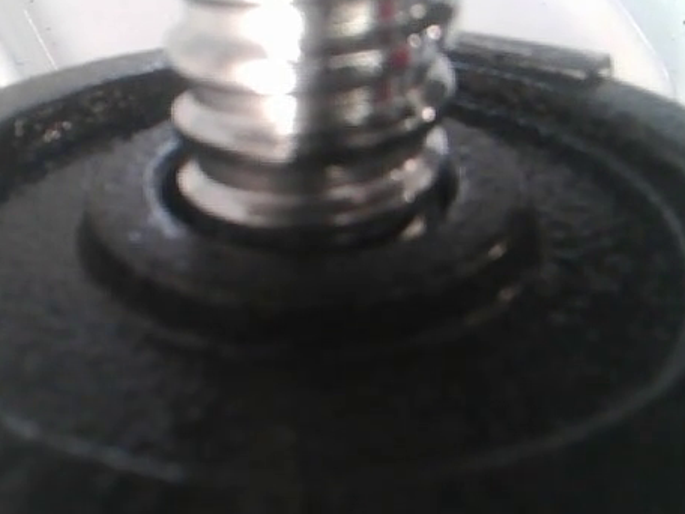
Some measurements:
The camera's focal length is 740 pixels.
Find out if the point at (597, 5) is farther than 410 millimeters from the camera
no
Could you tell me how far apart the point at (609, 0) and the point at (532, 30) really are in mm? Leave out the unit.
29
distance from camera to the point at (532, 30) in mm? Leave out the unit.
254
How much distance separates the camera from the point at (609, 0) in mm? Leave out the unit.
258
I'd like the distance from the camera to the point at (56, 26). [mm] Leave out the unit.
243
